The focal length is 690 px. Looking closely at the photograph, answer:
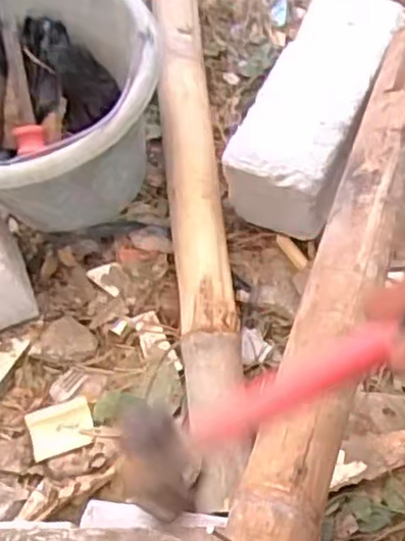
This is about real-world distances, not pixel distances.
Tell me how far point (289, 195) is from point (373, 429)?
233 mm

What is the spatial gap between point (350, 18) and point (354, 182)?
248 mm

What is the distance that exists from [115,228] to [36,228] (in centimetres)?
9.0

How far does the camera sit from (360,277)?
1.759ft

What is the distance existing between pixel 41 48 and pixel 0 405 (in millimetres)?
356

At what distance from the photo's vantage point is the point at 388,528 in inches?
21.75

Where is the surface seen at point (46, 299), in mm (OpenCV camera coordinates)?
(-161, 33, 742)

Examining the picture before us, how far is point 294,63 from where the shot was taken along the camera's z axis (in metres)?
0.735

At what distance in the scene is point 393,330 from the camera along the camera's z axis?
346 millimetres

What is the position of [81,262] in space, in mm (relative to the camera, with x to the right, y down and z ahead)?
(-125, -5, 747)

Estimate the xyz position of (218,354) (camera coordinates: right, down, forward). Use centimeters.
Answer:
(1.5, 7.7, 61.7)

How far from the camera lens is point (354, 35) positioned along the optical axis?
740 mm

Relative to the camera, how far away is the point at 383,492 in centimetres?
57.0

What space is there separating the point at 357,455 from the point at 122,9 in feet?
1.558

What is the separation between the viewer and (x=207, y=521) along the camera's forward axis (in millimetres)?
540

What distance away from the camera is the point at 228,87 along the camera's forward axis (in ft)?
2.755

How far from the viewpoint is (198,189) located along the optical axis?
0.717m

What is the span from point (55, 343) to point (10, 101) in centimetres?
27.0
